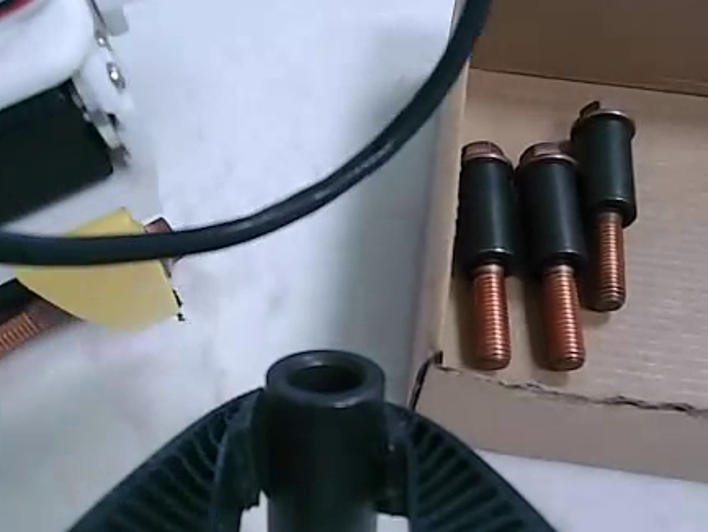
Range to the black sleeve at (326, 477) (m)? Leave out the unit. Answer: 0.118
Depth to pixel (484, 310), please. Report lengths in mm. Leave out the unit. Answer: 214
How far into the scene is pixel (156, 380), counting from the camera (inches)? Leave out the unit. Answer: 8.3
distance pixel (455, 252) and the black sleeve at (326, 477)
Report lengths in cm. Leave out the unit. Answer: 12.5
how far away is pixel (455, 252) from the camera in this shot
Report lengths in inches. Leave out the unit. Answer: 9.1
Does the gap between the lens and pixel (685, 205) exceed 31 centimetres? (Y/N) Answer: N
